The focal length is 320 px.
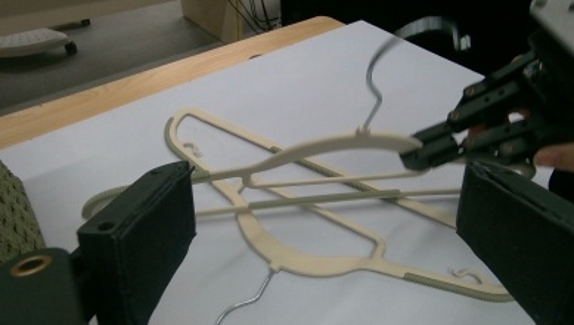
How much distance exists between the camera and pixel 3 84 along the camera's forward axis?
54.63 inches

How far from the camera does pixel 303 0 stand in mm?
1438

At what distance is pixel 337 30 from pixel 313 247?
46.6 cm

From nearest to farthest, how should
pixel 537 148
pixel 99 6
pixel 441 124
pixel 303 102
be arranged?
pixel 537 148 → pixel 441 124 → pixel 303 102 → pixel 99 6

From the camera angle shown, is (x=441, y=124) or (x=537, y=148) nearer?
(x=537, y=148)

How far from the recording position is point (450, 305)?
255mm

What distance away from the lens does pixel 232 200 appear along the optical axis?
12.15 inches

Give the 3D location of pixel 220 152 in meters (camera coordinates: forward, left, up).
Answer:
(0.358, 0.074, 0.011)

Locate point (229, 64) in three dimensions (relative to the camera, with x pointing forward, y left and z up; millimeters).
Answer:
(532, 96, 164)

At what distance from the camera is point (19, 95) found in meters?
1.349

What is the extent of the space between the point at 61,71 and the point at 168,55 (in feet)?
1.607

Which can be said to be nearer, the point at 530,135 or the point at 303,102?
the point at 530,135

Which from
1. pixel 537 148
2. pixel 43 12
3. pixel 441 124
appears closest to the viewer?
pixel 537 148

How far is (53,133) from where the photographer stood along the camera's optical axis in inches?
14.23

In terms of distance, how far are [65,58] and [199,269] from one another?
175.7 cm

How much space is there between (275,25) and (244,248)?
6.074ft

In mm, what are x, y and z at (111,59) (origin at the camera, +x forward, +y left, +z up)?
(1581, 873, 511)

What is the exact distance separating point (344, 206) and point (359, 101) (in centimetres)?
18.8

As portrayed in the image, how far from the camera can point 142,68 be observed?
1.547 m

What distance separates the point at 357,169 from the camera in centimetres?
35.5

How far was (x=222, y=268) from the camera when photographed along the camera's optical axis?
26.6 cm

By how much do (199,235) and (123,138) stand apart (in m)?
0.163

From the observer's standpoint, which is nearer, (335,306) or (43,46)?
(335,306)
